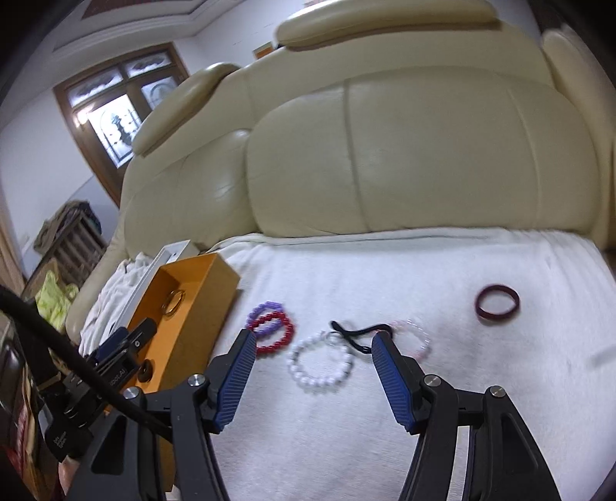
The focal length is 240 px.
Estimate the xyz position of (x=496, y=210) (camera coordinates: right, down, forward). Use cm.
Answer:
(25.6, -8.3, 24.6)

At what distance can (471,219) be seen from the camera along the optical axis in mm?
268

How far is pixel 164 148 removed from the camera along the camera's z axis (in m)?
0.625

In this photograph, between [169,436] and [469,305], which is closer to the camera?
[169,436]

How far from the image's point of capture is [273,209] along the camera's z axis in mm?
420

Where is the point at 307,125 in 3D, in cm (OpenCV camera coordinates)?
(-0.7, -24.1, 33.8)

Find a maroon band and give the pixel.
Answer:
(497, 303)

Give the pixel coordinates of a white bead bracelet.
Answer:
(320, 364)

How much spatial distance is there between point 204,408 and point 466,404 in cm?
9.3

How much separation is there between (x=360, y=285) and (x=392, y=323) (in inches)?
2.76

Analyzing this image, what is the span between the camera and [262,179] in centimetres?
42.0

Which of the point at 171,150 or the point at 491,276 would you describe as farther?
the point at 171,150

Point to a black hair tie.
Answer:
(352, 334)

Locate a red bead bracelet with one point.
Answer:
(274,332)

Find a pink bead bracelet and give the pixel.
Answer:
(417, 335)

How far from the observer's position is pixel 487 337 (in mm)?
180

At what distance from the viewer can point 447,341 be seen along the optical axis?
198mm

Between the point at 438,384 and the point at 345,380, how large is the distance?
15.4cm

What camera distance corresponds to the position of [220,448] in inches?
7.65

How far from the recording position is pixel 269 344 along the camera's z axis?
10.72 inches

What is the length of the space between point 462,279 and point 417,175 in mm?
148

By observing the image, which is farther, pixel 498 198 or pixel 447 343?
pixel 498 198
